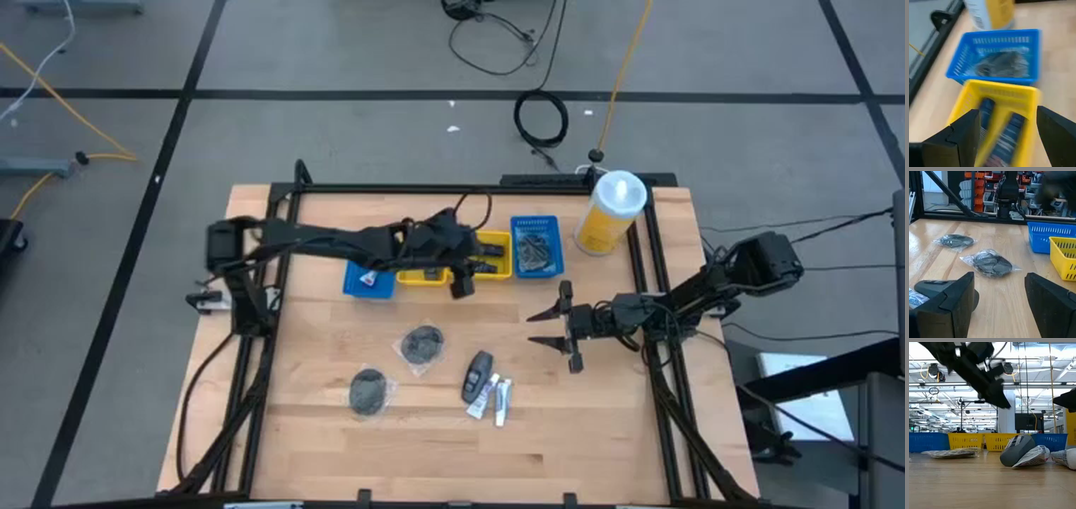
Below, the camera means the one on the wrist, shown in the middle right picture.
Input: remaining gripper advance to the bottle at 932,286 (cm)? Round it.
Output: 13 cm
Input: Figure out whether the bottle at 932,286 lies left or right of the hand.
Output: left
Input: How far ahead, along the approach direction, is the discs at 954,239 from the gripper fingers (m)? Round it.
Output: 0.38 m
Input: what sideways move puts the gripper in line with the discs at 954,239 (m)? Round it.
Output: left by 0.10 m
